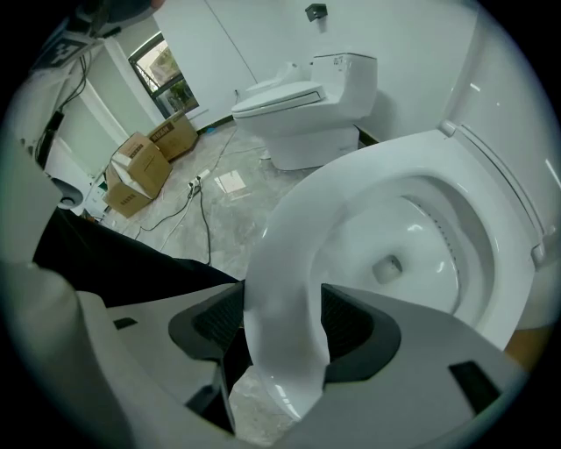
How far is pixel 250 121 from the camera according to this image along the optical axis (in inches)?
18.94

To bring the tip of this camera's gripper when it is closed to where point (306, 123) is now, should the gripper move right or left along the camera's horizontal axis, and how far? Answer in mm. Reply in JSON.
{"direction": "right", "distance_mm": 116}

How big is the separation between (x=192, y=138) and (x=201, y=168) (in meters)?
0.824

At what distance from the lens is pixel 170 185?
104.8 centimetres

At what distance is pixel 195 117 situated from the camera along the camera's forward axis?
1418 millimetres

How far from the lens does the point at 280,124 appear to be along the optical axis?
496 mm

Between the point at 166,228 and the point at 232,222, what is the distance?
1.868 feet

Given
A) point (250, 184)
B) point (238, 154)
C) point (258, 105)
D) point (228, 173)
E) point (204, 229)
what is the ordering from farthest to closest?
point (238, 154) → point (228, 173) → point (250, 184) → point (204, 229) → point (258, 105)

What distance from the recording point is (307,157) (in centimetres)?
70.2

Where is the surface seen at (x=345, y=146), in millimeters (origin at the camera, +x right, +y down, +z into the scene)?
(369, -436, 660)

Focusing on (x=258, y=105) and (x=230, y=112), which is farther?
(x=230, y=112)

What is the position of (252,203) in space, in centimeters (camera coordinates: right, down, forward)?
(-16.5, -9.5, 70.9)

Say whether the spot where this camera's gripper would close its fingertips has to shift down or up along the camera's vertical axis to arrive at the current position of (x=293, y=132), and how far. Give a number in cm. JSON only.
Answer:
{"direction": "up", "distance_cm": 47.6}

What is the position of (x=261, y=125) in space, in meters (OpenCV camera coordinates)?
(-0.090, -0.420, 0.504)

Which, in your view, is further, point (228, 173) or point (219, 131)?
point (219, 131)

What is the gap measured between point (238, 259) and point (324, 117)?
740 millimetres

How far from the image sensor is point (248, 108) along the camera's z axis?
0.431 metres

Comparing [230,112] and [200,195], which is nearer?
[200,195]

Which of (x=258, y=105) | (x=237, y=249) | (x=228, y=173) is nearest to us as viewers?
(x=258, y=105)

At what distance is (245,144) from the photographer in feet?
3.578

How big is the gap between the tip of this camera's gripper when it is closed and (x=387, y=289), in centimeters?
37.1

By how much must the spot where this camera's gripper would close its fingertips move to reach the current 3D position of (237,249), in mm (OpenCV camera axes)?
(-201, 78, 480)

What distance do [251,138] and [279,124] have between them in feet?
2.634

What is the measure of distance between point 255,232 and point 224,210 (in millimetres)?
262

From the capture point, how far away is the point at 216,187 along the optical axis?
84.7 cm

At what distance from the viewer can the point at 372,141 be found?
0.712 m

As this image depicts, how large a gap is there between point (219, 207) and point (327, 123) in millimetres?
734
